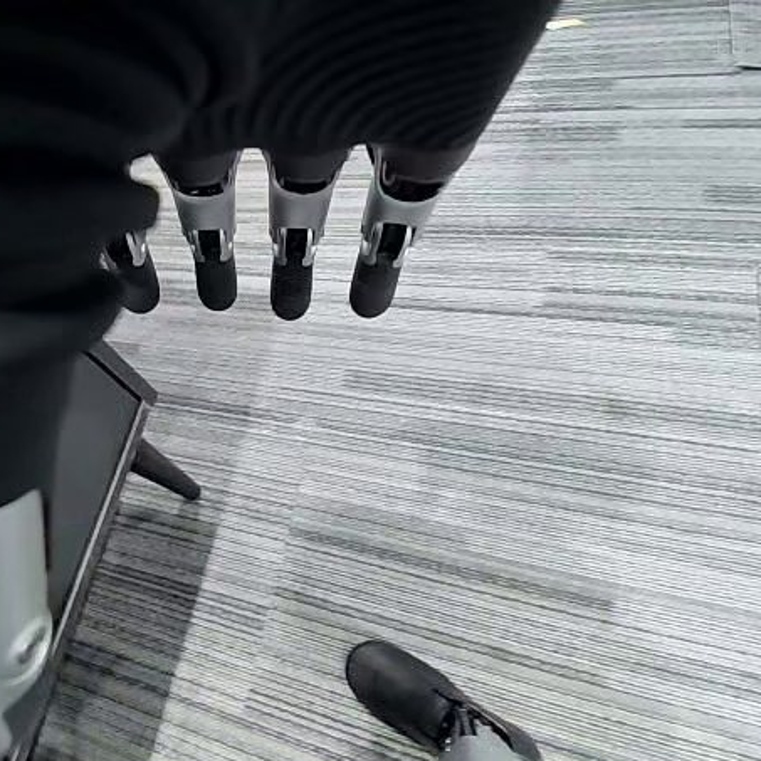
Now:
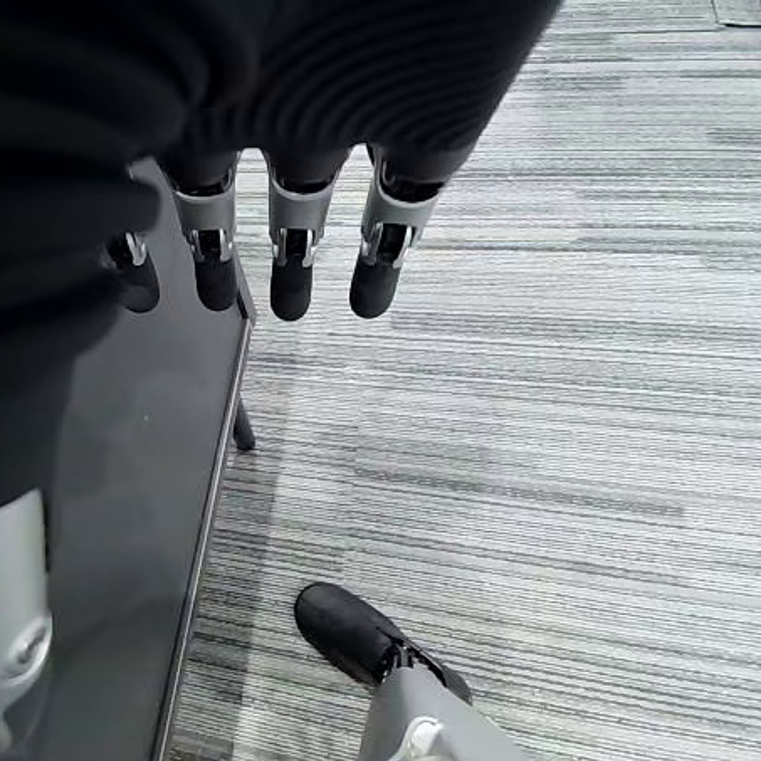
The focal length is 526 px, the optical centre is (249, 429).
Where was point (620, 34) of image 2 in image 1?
[623, 79]
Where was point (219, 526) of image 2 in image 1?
[155, 572]
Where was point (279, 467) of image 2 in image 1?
[220, 519]
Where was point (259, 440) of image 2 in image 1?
[205, 490]
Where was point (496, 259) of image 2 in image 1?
[456, 321]
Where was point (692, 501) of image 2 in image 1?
[624, 595]
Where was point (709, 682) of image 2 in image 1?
out of view
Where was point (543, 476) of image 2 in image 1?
[471, 553]
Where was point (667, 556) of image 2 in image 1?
[587, 652]
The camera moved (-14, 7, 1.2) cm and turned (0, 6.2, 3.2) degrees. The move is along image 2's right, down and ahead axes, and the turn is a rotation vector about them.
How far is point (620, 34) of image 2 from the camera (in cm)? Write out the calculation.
Match in image 1: (623, 79)
Lens distortion: small
Corrected for the turn = (623, 79) rotated by (0, -6.2, -3.2) degrees = (525, 84)
Disparity in x = 525 - 620 = -95 px
Pixels from centre = 525 - 249 = 276 px
Depth = (focal length · move right - pixels from centre · move ahead) / disparity = (526 · (-14) - 276 · 1.2) / (-95) = (-7364 - 331.2) / (-95) = -7695.2 / (-95) = 81.0 cm
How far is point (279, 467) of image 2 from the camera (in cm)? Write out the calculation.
Match in image 1: (220, 519)
Lens distortion: small
Corrected for the turn = (220, 519) rotated by (0, -6.2, -3.2) degrees = (168, 523)
Disparity in x = 168 - 279 = -111 px
Pixels from centre = 168 - 249 = -81 px
Depth = (focal length · move right - pixels from centre · move ahead) / disparity = (526 · (-14) - (-81) · 1.2) / (-111) = (-7364 - (-97.2)) / (-111) = -7266.8 / (-111) = 65.5 cm
